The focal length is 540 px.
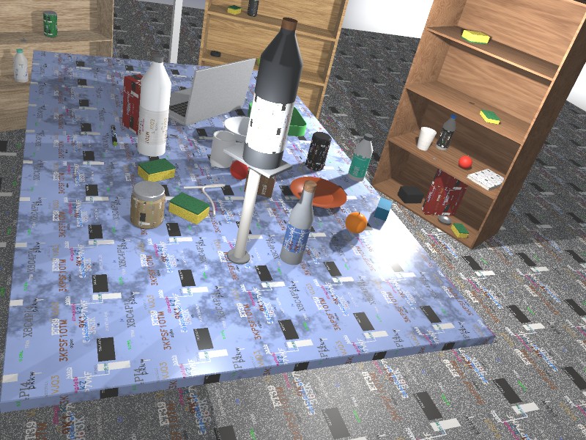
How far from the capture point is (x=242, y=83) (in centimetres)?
208.2

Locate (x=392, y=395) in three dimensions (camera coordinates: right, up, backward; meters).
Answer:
(0.357, -0.627, -1.920)

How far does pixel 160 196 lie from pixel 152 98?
39.7 centimetres

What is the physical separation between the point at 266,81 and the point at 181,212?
0.524 meters

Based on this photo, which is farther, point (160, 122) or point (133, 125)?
point (133, 125)

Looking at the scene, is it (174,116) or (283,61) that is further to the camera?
(174,116)

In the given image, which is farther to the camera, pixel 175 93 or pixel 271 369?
pixel 175 93

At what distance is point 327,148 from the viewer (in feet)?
5.986

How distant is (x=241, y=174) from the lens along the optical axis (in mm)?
1671

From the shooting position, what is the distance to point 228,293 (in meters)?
1.258

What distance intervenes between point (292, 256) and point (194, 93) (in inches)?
31.48

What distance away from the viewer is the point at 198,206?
4.804 ft

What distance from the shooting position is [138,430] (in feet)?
5.253

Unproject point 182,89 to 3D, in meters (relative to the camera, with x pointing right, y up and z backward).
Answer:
(-0.455, 0.540, -2.219)

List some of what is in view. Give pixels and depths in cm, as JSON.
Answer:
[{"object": "bottle", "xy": [361, 158], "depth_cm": 182.2}, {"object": "mug", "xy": [218, 147], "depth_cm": 170.5}, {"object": "jar", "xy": [147, 204], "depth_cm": 134.7}, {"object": "sponge", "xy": [189, 207], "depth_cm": 144.9}]

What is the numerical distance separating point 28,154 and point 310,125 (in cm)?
106.0

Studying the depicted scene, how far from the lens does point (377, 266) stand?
1475mm

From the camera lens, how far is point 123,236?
135.0cm
